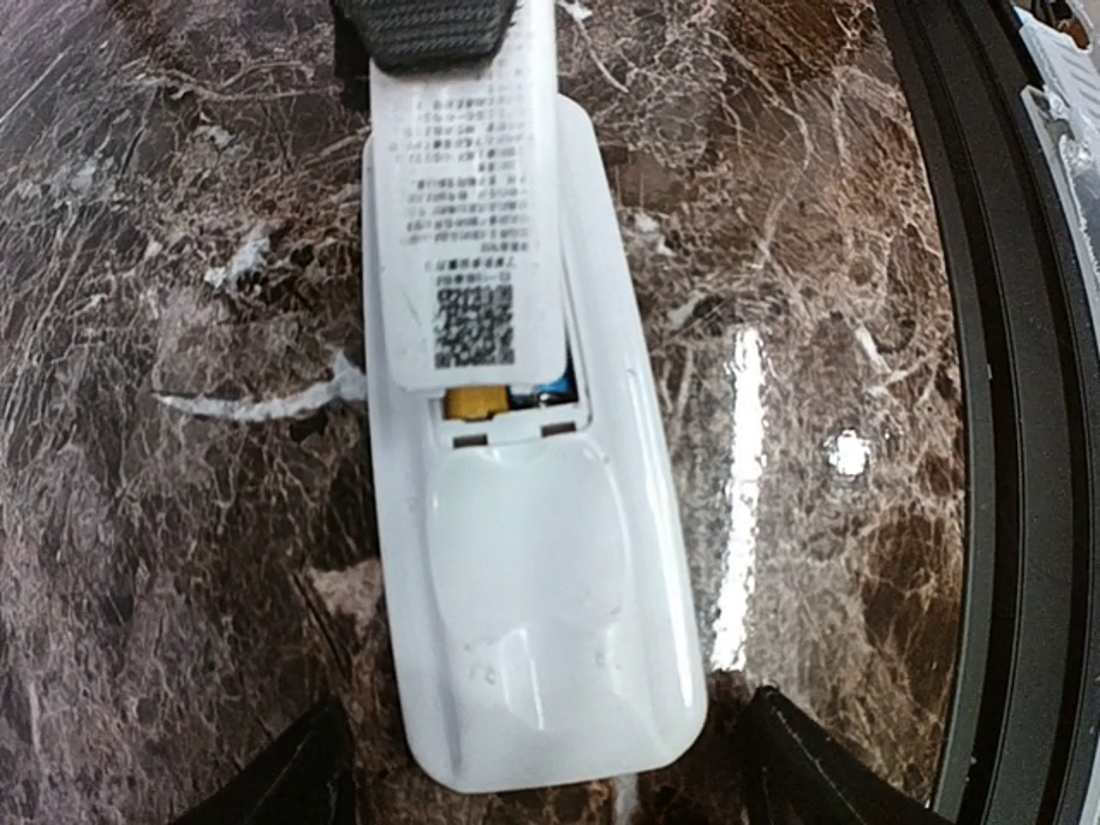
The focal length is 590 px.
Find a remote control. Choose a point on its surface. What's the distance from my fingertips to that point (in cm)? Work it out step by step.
Where the fingertips would meet: pixel (549, 726), depth ≈ 9.2 cm
Remote control: pixel (533, 566), depth ≈ 8.3 cm
Ahead = object depth - fingertip depth = 8.3 - 9.2 = -0.9 cm
Right of the fingertips ≈ -0.3 cm
Down from the fingertips ≈ -3.2 cm
Straight-line distance = √(ahead² + right² + down²) = √((-0.9)² + (-0.3)² + (-3.2)²) = 3.3 cm
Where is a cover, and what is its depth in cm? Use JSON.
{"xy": [461, 207], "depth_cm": 7.0}
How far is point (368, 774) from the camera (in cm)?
9.3
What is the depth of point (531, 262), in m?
0.07
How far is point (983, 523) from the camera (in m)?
0.10
